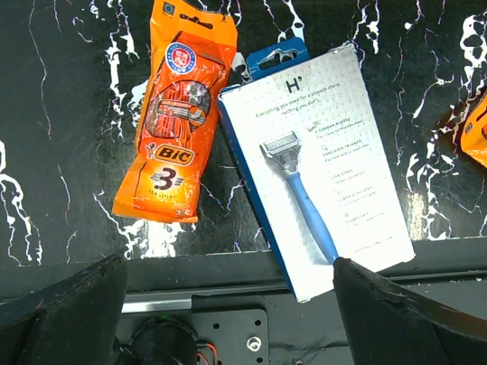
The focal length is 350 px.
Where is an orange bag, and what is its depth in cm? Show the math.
Pixel: (192, 40)
Edge pixels: (143, 106), (216, 121)
Size in pixels = sqrt((216 - 143)**2 + (121 - 106)**2) = 75 px
Real size ~ 6.2 cm
Distance from the camera = focal length * real size / size in pixels = 350 * 6.2 / 75 = 28.9 cm
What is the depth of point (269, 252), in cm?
33.9
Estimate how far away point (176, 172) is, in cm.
29.5
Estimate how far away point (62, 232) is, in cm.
32.2
